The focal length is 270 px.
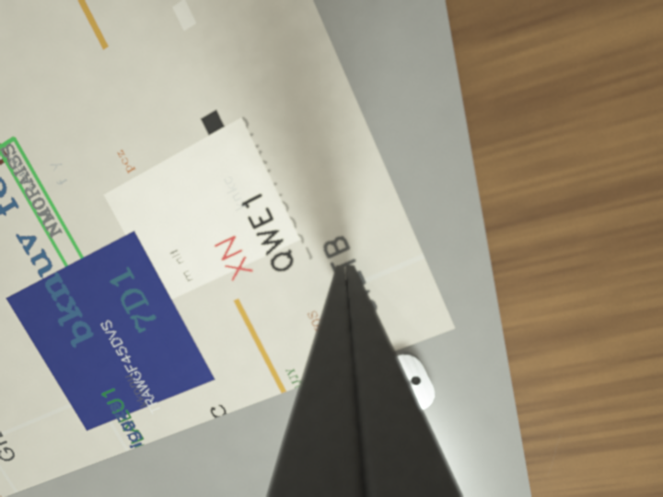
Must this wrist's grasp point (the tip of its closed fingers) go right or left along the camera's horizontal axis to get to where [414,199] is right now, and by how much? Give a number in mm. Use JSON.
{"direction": "right", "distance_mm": 24}

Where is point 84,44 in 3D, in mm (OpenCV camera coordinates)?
(-88, -72, 95)

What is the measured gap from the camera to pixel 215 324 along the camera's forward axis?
0.349ft

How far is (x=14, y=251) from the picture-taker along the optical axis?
0.361 ft

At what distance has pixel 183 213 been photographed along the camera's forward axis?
0.330ft

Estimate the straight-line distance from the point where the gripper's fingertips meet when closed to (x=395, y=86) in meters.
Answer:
0.07

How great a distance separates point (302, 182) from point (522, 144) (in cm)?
7.4

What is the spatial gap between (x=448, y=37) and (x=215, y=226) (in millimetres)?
100

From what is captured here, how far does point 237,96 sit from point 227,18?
0.02m

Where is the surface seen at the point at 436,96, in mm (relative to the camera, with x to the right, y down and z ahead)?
(34, -49, 87)

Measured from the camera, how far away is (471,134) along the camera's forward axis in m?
0.09

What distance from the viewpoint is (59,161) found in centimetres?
10.2

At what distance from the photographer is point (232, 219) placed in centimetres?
9.9

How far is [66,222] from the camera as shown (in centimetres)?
10.6

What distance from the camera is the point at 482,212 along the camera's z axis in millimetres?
92

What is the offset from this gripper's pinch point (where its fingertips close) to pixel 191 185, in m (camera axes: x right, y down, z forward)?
(-0.057, -0.033, 0.003)

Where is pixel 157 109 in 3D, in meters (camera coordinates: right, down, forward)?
(-0.062, -0.050, 0.096)

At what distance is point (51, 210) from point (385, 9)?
0.468 feet

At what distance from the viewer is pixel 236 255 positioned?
101mm

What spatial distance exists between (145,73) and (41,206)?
68 mm

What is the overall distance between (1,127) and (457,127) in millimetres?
168
